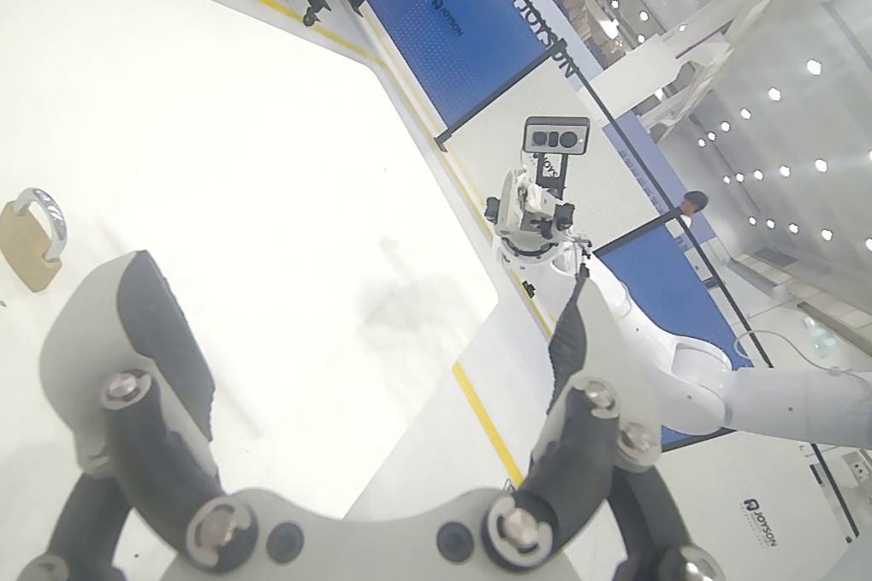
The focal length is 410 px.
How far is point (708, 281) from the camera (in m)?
2.756
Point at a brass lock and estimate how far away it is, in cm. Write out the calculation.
Position in the image: (32, 251)
Endpoints: (9, 203), (59, 268)
Size in the image = √((59 - 9)² + (268 - 203)²) = 82 px
Actual size ≈ 4.3 cm
Depth = focal length · actual size / size in the image = 410 · 4.3 / 82 = 21.5 cm
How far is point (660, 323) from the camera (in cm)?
289.6
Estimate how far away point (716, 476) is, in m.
2.833
